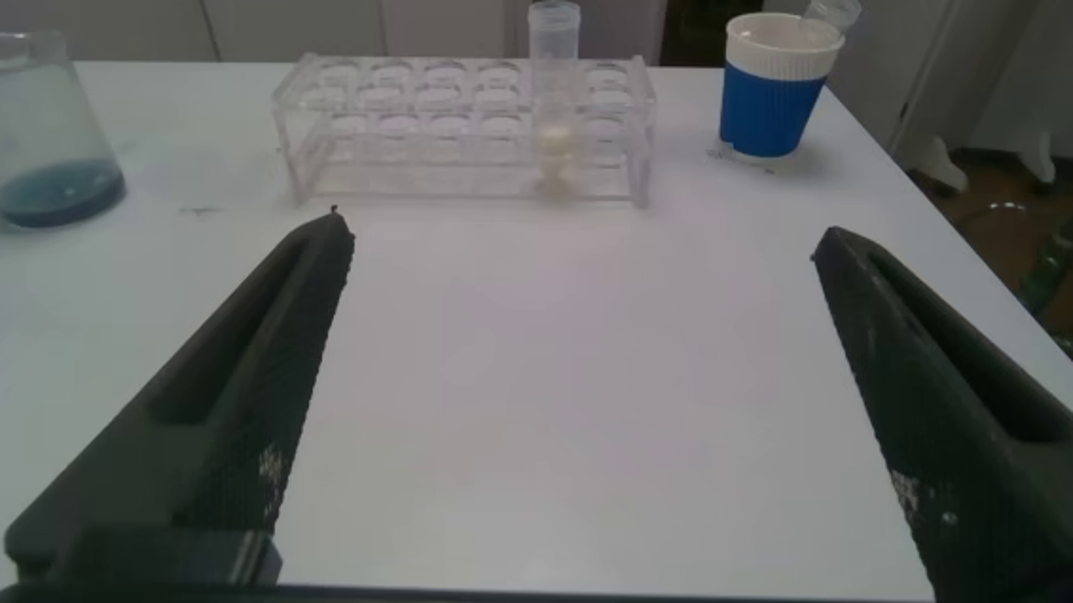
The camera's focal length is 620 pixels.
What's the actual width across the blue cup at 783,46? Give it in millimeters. around 63 millimeters
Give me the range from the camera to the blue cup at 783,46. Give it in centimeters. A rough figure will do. around 44 centimeters
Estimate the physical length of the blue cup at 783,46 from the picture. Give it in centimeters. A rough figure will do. around 10 centimeters
